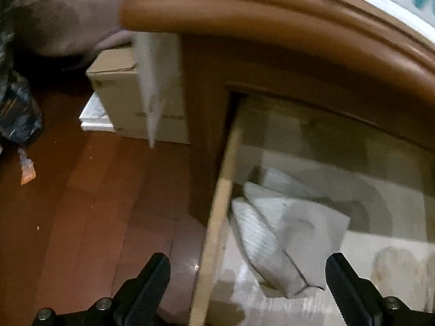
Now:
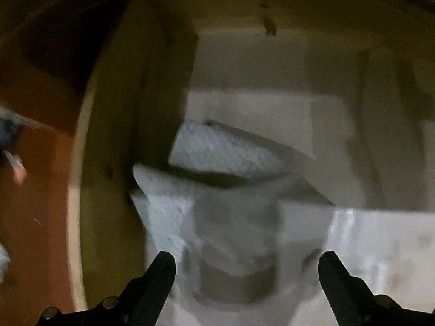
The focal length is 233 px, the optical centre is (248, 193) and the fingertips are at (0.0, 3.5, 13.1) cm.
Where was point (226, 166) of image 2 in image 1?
[296, 192]
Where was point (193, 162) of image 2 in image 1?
[278, 187]
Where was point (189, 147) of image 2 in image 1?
[275, 180]
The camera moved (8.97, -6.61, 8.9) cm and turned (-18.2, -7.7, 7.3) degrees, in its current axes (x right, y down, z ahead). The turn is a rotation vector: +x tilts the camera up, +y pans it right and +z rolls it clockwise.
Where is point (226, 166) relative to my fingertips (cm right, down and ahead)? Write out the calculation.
Same point in image 1: (296, 192)
Lens distortion: small
Without the rotation = (296, 192) rotated by (18.2, 7.7, -7.3) degrees = (328, 105)
Shift in x = 328 - 226 = 102 px
Pixels from centre = 328 - 248 = 80 px
Depth = (focal length * move right - pixels from centre * move ahead) / shift = (233 * 8.97 - 80 * 8.9) / 102 = (2090.01 - 712) / 102 = 1378.01 / 102 = 13.5 cm
Right of the camera = (x - centre x) * depth / focal length = (226 - 248) * 13.5 / 233 = -1.3 cm
Down from the camera = (y - centre y) * depth / focal length = (166 - 193) * 13.5 / 233 = -1.6 cm
Offset = (right, down, depth) - fingertips = (-1.3, -1.6, 13.5) - (0.0, 3.5, 13.1) = (-1.3, -5.1, 0.4) cm
Between the fingers? no
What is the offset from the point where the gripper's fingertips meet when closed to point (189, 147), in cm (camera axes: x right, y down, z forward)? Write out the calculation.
Same point in image 1: (275, 180)
Lens distortion: small
Without the rotation = (275, 180) rotated by (18.2, 7.7, -7.3) degrees = (304, 94)
Shift in x = 304 - 189 = 115 px
Pixels from centre = 304 - 248 = 56 px
Depth = (focal length * move right - pixels from centre * move ahead) / shift = (233 * 8.97 - 56 * 8.9) / 115 = (2090.01 - 498.4) / 115 = 1591.61 / 115 = 13.8 cm
Right of the camera = (x - centre x) * depth / focal length = (189 - 248) * 13.8 / 233 = -3.5 cm
Down from the camera = (y - centre y) * depth / focal length = (147 - 193) * 13.8 / 233 = -2.7 cm
Offset = (right, down, depth) - fingertips = (-3.5, -2.7, 13.8) - (0.0, 3.5, 13.1) = (-3.5, -6.2, 0.7) cm
Between the fingers? no
